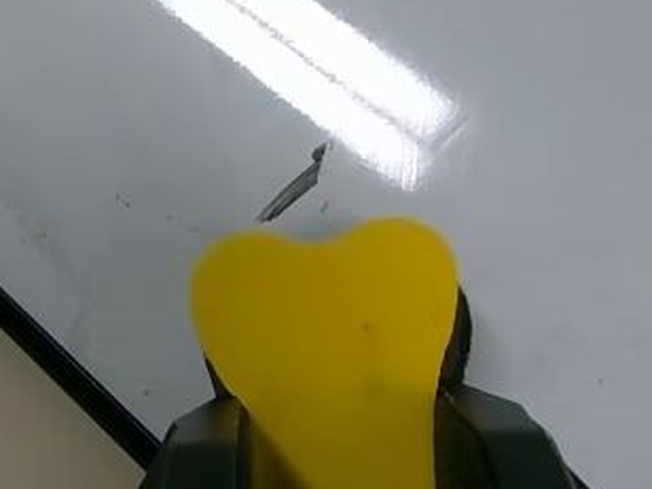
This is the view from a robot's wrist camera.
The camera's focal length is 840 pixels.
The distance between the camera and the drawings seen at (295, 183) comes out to 5.4 in.
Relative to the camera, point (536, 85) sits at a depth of 5.5 in.
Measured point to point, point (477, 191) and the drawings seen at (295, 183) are 1.1 in apart.
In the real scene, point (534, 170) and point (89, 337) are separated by 3.0 in, point to point.
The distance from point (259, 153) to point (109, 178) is 1.0 in.
